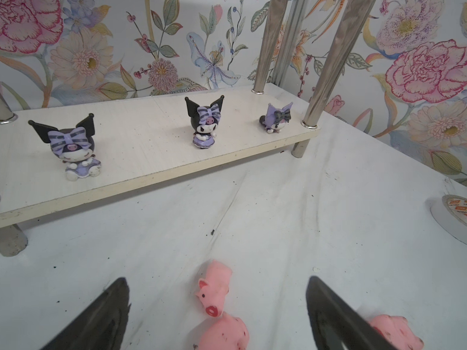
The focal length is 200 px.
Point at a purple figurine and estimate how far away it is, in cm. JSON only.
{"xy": [278, 117], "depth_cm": 31.6}
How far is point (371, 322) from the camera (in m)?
0.20
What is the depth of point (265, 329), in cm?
19.9
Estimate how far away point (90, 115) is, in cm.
20.2
